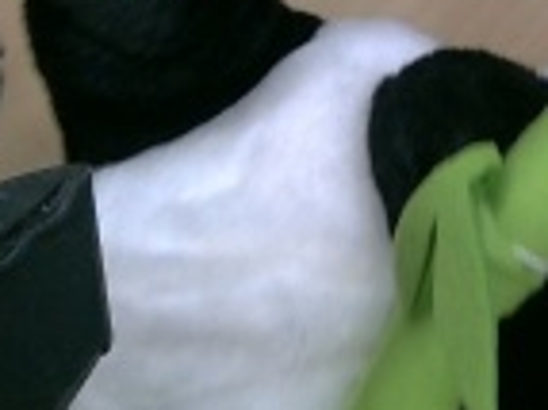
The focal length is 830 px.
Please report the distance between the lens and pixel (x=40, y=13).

From where the picture was taken, pixel (x=40, y=13) is about 0.157 meters away.

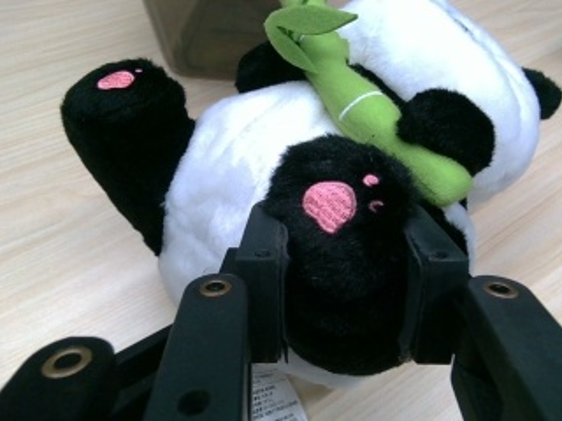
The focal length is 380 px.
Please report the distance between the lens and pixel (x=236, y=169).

From where the picture was taken, pixel (x=236, y=169) is about 0.128 meters away.

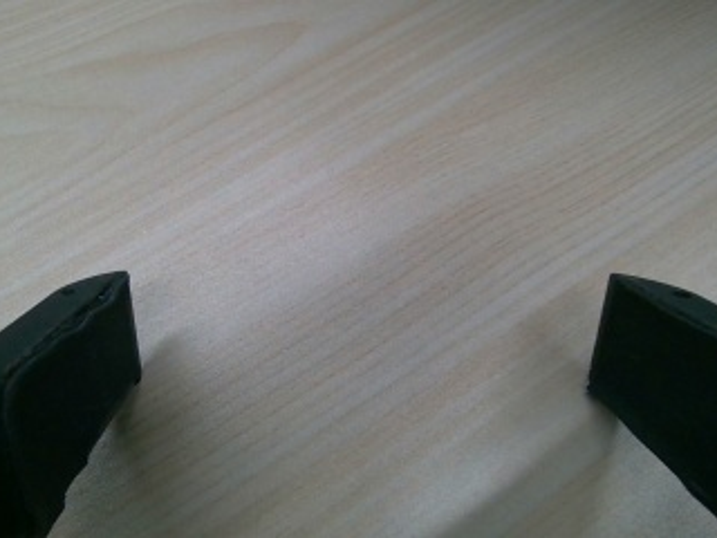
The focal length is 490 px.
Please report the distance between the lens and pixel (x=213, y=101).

From where the picture was taken, pixel (x=213, y=101) is about 0.130 meters away.

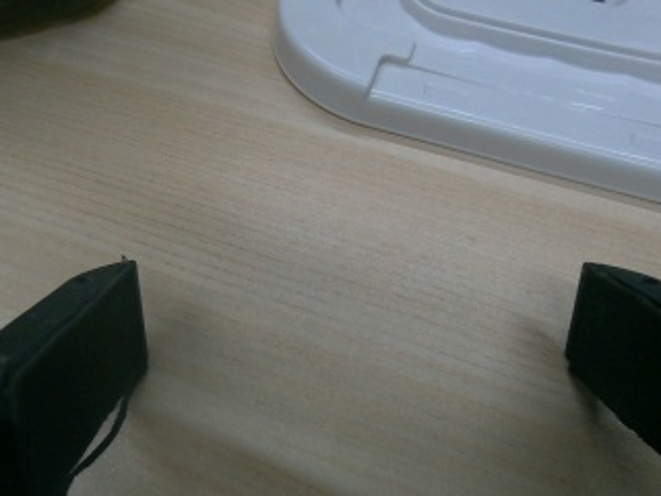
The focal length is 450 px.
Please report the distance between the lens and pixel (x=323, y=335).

From where the picture was taken, pixel (x=323, y=335) is about 0.101 meters away.

